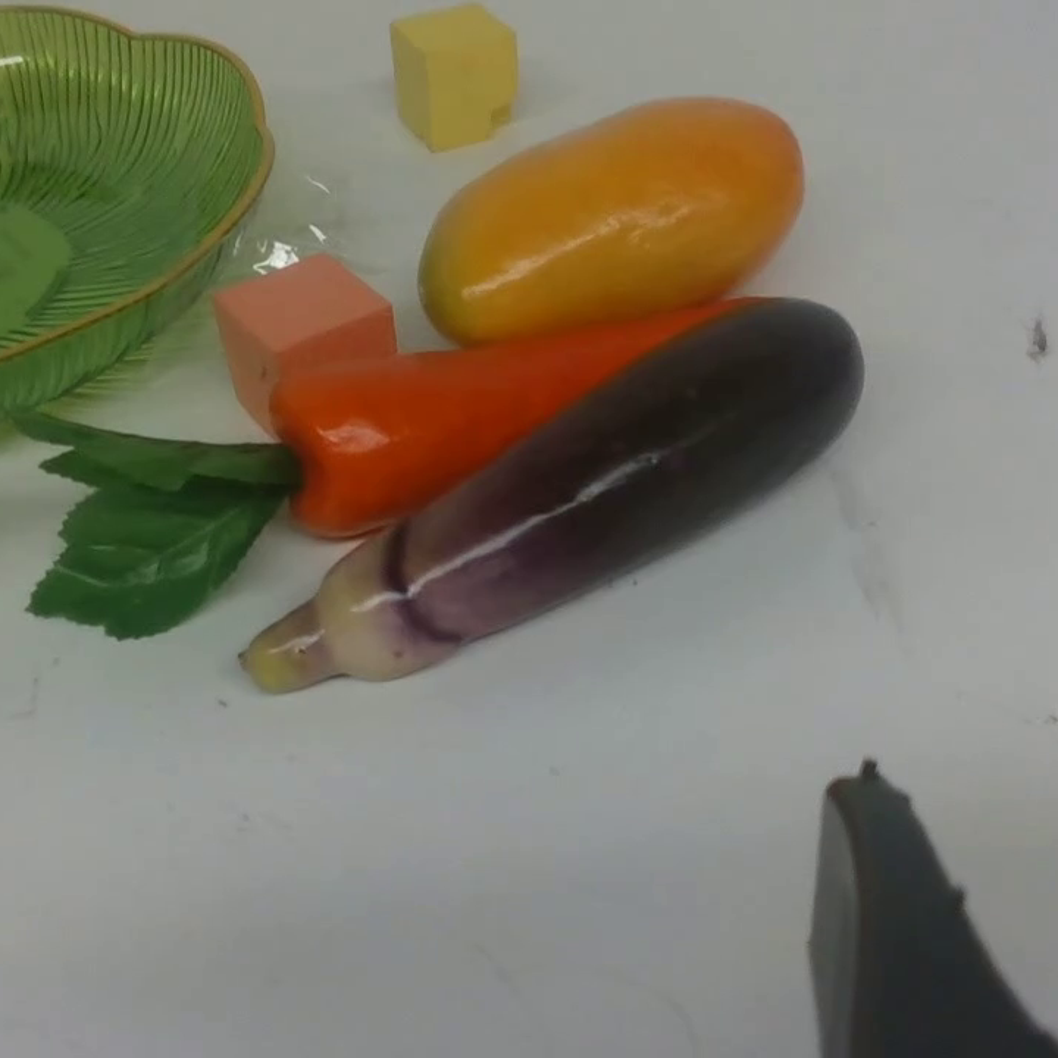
[request] Which side of the image centre has room free of the aubergine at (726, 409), left or right?
[reply] Left.
[request] From the camera's view, which side of the pink cube at (307, 318) faces away from the aubergine, right or left, so a sideways reach there won't hit the aubergine?
[reply] Left.
